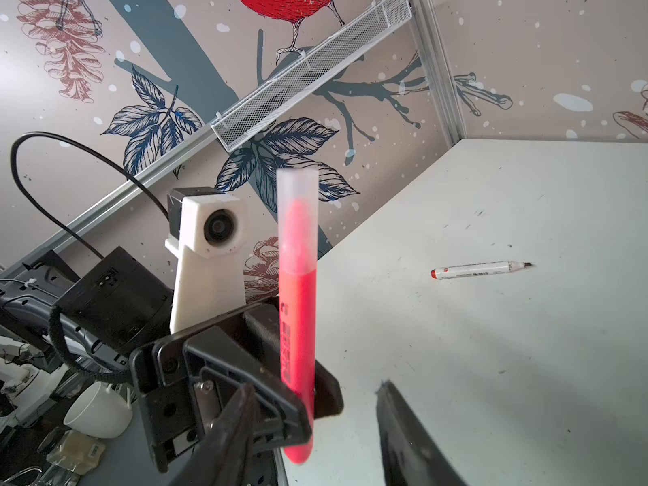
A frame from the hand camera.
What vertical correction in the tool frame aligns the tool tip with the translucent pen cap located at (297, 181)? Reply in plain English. The TCP, moving up or down in the gripper's frame to center on the translucent pen cap located at (297, 181), needs to go 61 millimeters up.
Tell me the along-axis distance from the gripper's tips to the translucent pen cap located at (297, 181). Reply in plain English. The forward offset of the translucent pen cap located at (297, 181) from the gripper's fingertips along the gripper's pointing direction is 32 millimeters.
